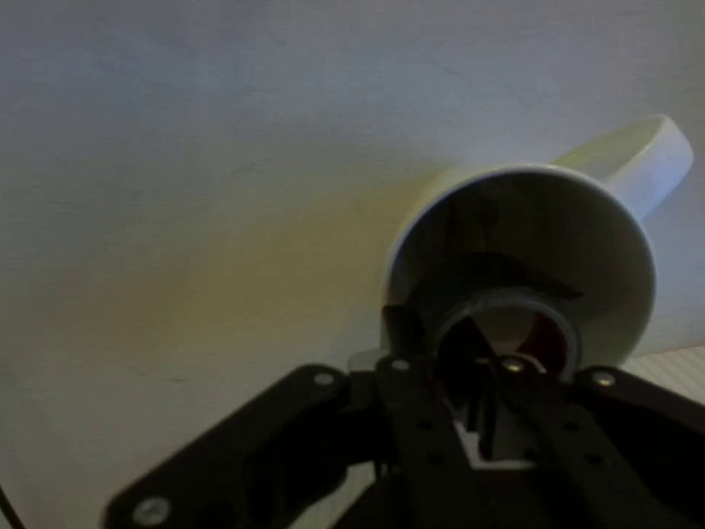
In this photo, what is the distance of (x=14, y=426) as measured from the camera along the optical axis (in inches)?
13.55

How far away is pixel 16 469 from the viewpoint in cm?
35.5

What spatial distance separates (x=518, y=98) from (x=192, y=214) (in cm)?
17.3

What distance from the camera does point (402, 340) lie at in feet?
0.47

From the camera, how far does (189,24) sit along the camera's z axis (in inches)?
10.12

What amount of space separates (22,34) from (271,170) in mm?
144

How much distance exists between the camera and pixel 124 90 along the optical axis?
27.1cm

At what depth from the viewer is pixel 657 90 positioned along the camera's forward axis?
24.3 centimetres

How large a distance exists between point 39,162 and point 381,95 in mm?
189

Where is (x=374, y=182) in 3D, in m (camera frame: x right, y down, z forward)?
(0.011, -0.041, 0.270)

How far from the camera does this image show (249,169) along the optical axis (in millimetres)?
275

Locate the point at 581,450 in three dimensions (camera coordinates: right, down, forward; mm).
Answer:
(38, 31, 92)

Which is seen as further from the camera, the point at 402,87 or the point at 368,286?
the point at 368,286

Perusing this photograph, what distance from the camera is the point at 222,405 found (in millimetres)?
320

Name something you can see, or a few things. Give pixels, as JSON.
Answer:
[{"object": "dark ring", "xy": [509, 296]}]

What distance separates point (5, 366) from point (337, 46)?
281mm

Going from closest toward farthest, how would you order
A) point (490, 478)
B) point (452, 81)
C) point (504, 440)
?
point (490, 478)
point (504, 440)
point (452, 81)

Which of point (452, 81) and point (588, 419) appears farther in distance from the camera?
point (452, 81)
